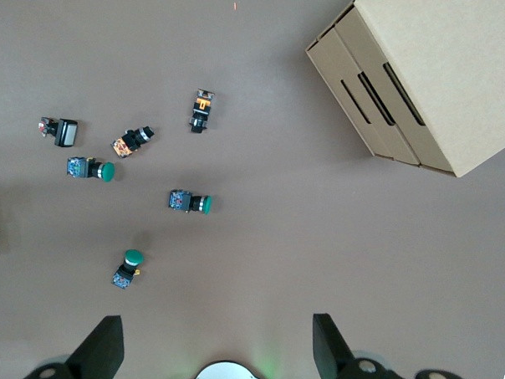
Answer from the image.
tool tip to the cardboard box near <413, 69>: 35.4 cm
